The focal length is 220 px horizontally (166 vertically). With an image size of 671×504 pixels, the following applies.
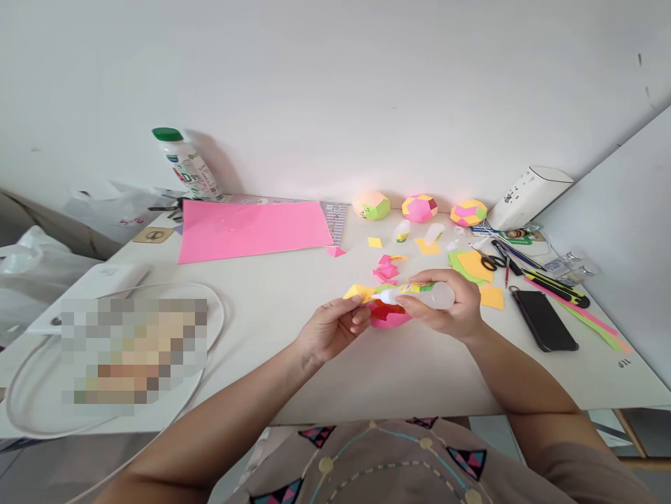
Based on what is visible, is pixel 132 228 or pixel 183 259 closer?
pixel 183 259

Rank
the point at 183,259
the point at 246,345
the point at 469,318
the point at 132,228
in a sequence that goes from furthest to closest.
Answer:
the point at 132,228
the point at 183,259
the point at 246,345
the point at 469,318

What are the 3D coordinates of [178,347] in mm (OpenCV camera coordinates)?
(-236, 196, 407)

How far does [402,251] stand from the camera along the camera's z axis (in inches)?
19.86

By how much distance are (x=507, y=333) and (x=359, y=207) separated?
0.479 metres

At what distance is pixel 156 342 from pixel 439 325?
414 mm

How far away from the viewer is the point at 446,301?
0.198 m

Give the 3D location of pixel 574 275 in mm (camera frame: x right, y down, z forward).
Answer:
(558, 72, 415)

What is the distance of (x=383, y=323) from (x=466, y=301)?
166 millimetres

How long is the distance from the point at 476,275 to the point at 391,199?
35.3 cm

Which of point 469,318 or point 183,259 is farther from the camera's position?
point 183,259

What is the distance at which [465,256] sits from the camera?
491mm

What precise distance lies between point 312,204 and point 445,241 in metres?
0.377

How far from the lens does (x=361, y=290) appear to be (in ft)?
0.961

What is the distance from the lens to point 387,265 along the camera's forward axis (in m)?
0.473

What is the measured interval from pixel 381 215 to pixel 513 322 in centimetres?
42.5

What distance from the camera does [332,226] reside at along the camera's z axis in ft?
1.880

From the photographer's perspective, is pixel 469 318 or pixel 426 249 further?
pixel 426 249

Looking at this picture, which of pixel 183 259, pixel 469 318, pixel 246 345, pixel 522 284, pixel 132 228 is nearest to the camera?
pixel 469 318

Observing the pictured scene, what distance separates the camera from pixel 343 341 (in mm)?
296

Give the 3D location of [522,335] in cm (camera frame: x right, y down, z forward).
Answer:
(34.4, 20.7, 34.7)

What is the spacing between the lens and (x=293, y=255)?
0.514m

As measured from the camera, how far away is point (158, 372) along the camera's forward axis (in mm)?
394
